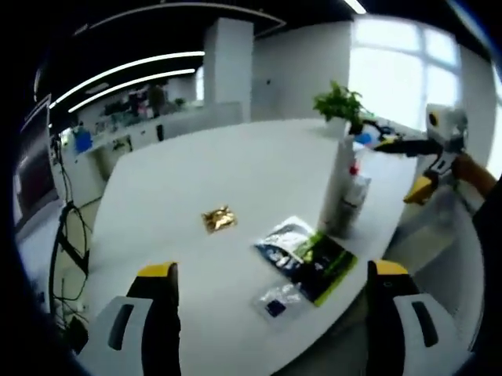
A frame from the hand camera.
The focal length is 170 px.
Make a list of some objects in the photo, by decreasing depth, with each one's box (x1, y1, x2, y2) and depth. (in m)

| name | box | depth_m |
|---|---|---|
| green potted plant | [314, 81, 363, 135] | 0.880 |
| gold foil packet | [202, 205, 237, 233] | 0.336 |
| clear plastic packet | [252, 281, 315, 331] | 0.191 |

